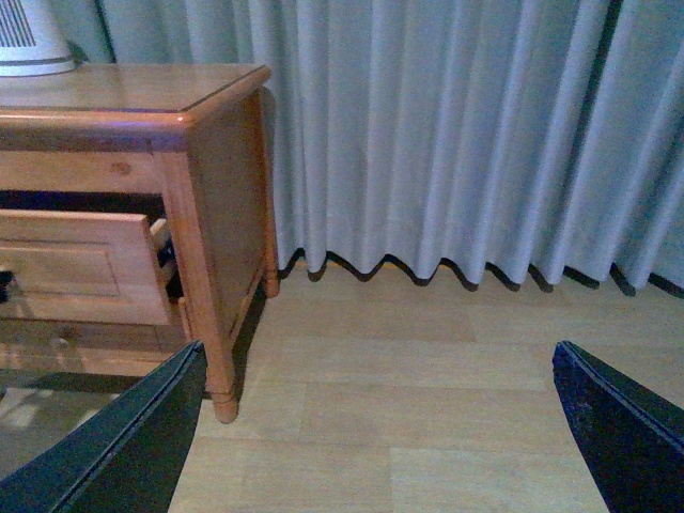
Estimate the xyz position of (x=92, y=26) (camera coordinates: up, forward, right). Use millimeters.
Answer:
(435, 778, -461)

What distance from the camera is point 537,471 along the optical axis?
2.095ft

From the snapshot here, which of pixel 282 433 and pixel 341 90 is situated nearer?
pixel 282 433

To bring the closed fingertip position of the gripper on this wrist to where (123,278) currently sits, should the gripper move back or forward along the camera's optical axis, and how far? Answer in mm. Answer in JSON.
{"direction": "forward", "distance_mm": 412}

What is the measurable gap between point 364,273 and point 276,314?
253mm

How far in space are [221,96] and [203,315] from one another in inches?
11.47

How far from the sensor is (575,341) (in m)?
0.878

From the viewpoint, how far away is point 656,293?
3.369ft

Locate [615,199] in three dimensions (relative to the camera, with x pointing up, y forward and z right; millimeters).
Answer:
(136, 920, 594)

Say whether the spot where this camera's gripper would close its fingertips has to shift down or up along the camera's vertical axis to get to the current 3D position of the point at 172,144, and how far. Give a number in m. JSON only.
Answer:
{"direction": "up", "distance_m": 0.153}

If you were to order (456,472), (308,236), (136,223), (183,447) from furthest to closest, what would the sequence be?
(308,236), (456,472), (136,223), (183,447)

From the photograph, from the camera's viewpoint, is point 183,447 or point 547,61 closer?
point 183,447

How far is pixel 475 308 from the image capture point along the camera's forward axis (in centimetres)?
97.0

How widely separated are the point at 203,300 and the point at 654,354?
868mm

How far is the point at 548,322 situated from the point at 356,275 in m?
0.456

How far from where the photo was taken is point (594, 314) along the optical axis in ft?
3.133

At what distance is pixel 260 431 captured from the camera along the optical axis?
0.696m

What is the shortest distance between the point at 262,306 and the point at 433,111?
56.5 centimetres

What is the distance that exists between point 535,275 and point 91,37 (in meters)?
1.108

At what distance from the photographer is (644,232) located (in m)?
0.957

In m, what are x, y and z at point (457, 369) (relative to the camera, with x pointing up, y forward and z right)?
(-0.207, 0.816, 0.222)

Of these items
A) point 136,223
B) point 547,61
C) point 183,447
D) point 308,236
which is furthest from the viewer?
point 308,236

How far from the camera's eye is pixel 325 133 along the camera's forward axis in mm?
881

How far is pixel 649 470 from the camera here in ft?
0.241

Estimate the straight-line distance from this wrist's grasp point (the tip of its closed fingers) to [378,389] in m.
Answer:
0.709

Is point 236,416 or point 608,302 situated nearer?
point 236,416

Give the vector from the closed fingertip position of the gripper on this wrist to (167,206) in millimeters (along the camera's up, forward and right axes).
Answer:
(89, 414, -220)
